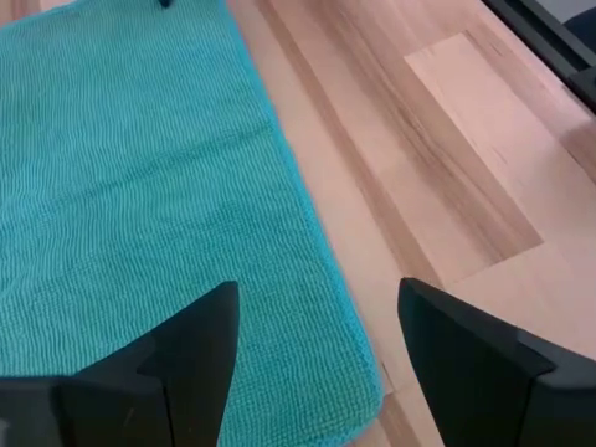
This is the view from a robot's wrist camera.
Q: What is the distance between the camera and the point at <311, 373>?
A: That's 15.1 cm.
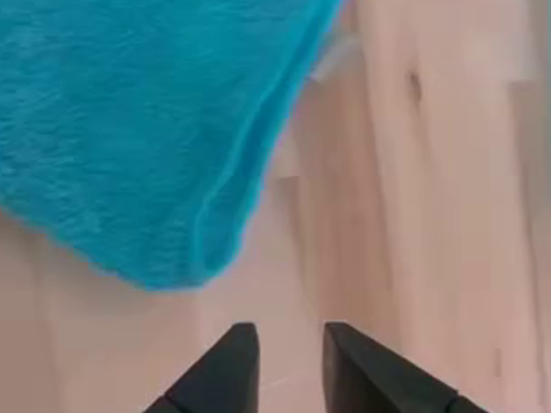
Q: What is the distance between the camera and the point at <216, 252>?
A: That's 17.5 cm.
